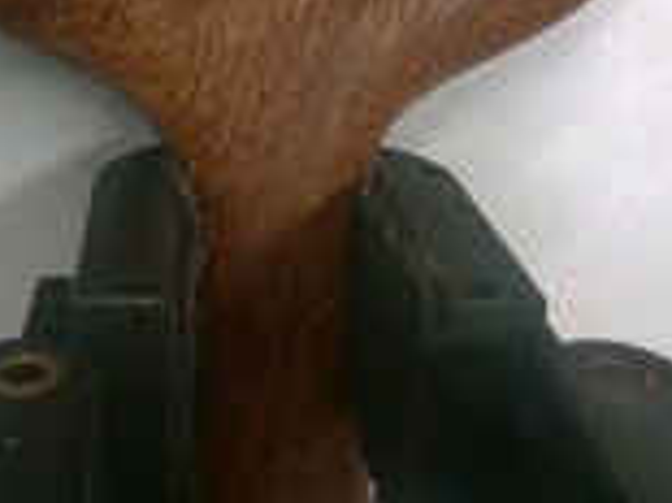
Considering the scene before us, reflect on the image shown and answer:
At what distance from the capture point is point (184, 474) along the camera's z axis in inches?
2.88

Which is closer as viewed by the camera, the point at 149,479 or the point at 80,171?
the point at 149,479

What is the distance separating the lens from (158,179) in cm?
8.3

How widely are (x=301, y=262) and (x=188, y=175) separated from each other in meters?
0.01

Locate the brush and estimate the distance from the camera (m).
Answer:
(279, 67), 0.080 m

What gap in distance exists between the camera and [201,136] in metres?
0.08

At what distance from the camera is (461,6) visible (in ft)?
0.28

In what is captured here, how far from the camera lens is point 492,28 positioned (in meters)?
0.09

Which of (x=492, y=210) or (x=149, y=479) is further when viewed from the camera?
(x=492, y=210)

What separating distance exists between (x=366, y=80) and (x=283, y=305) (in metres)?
0.02

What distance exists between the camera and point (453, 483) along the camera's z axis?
7.6cm

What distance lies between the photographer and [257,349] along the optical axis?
0.277 ft

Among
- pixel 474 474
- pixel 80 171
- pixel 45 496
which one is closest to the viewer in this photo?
pixel 45 496

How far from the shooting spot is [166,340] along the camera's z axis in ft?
0.23

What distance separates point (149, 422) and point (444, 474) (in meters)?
0.02

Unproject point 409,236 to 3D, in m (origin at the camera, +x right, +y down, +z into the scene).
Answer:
(0.006, -0.001, 0.078)

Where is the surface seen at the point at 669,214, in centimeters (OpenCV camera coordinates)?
(3.8, -0.5, 11.8)
